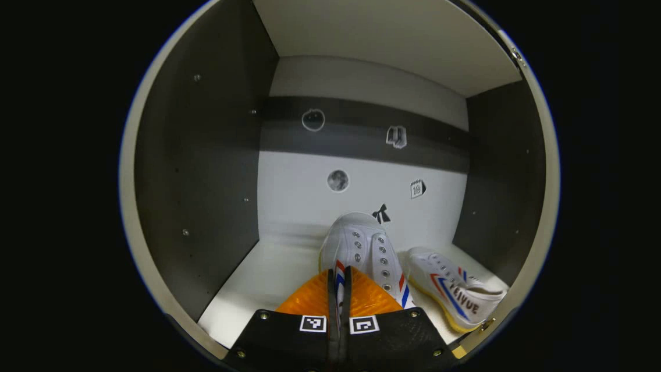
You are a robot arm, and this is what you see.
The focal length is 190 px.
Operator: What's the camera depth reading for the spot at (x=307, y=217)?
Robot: The camera is separated from the spot at (x=307, y=217) by 31 cm.
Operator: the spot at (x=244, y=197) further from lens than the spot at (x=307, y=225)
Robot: No.
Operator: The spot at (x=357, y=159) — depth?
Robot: The image puts the spot at (x=357, y=159) at a depth of 30 cm.
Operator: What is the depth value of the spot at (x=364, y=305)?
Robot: Seen from the camera, the spot at (x=364, y=305) lies at a depth of 9 cm.
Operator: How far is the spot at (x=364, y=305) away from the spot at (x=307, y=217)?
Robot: The estimated distance from the spot at (x=307, y=217) to the spot at (x=364, y=305) is 23 cm.
